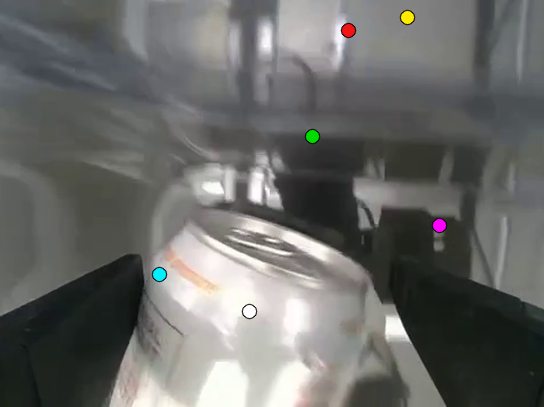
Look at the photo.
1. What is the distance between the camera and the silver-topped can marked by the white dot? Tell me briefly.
Looks like 89mm.
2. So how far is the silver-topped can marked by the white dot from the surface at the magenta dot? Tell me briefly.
That's roughly 86mm.
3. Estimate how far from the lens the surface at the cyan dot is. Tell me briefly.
Somewhere near 96mm.
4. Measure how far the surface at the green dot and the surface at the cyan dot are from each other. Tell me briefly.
Roughly 78mm.
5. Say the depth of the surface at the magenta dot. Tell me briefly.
Depth: 140mm.
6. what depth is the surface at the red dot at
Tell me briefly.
It's 137mm away.
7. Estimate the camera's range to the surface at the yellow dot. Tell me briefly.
136mm, roughly.
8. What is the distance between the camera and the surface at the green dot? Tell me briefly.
I'd say 142mm.
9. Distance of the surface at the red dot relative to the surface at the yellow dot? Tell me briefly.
approx 21mm
